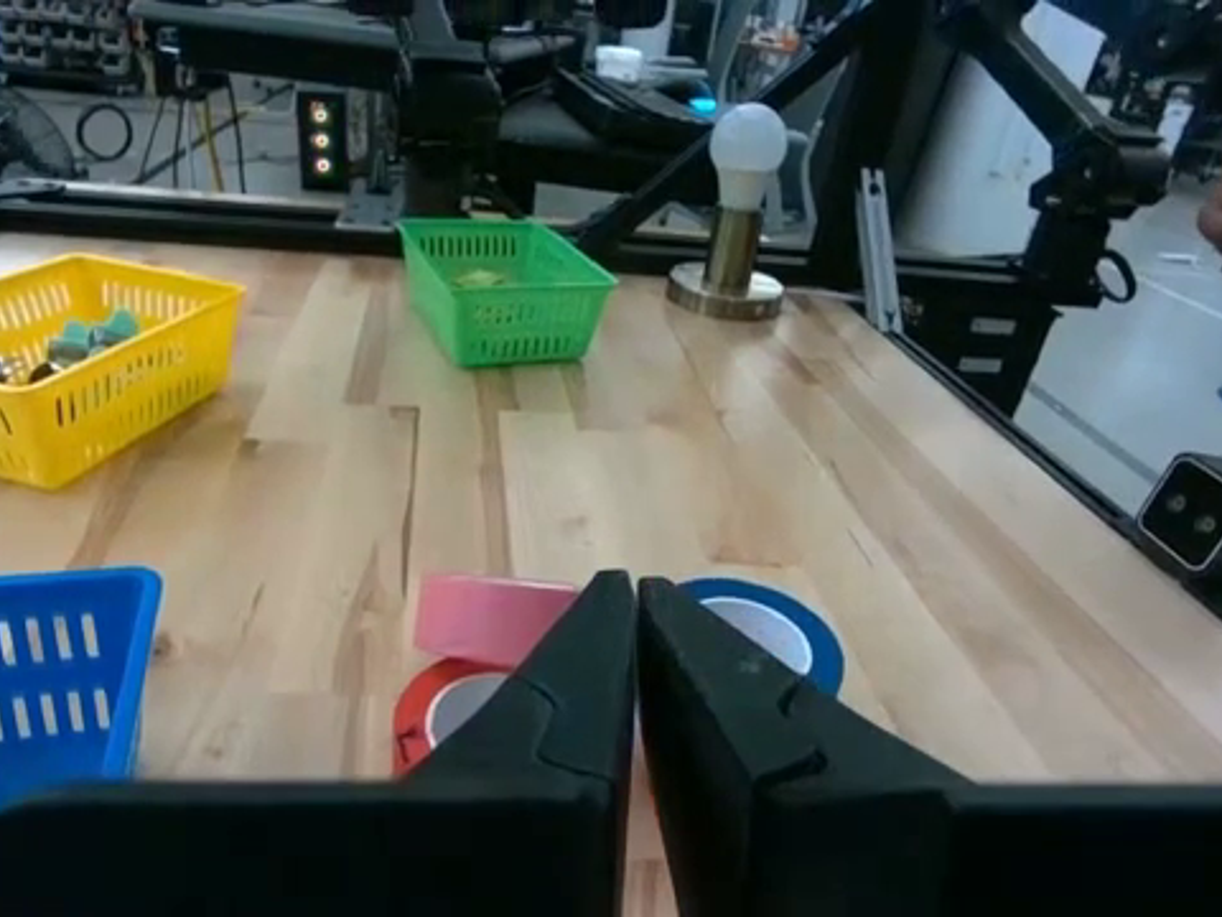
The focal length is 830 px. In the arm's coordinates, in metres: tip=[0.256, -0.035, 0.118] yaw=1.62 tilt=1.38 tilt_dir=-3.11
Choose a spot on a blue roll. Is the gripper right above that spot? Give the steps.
Blue roll: at (782, 625)
Where the gripper would land: below the image
Offset right in the image ≈ 0.067 m
Offset up in the image ≈ 0.107 m
Image right, in the arm's axes = (cos(yaw), sin(yaw)) = (cos(1.62), sin(1.62)) = (-0.049, 0.999)
Image up, in the arm's axes = (-sin(yaw), cos(yaw)) = (-0.999, -0.049)
Move = offset right × image right + offset up × image up = 0.067 × (-0.049, 0.999) + 0.107 × (-0.999, -0.049) = (-0.110, 0.062) m
Goal = tip + move = (0.256, -0.035) + (-0.110, 0.062) = (0.146, 0.027) m
Distance to move = √((-0.110)² + 0.062²) = 0.126 m
Lined up (within 0.02 m)? 0.126 ≥ 0.02, so no
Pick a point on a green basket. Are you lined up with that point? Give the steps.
Green basket: at (520, 319)
Where the gripper would land: below the image
Offset right in the image ≈ -0.025 m
Offset up in the image ≈ 0.416 m
Image right, in the arm's axes = (cos(yaw), sin(yaw)) = (cos(1.62), sin(1.62)) = (-0.049, 0.999)
Image up, in the arm's axes = (-sin(yaw), cos(yaw)) = (-0.999, -0.049)
Move = offset right × image right + offset up × image up = -0.025 × (-0.049, 0.999) + 0.416 × (-0.999, -0.049) = (-0.414, -0.045) m
Goal = tip + move = (0.256, -0.035) + (-0.414, -0.045) = (-0.158, -0.080) m
Distance to move = √((-0.414)² + (-0.045)²) = 0.416 m
Lined up (within 0.02 m)? 0.416 ≥ 0.02, so no
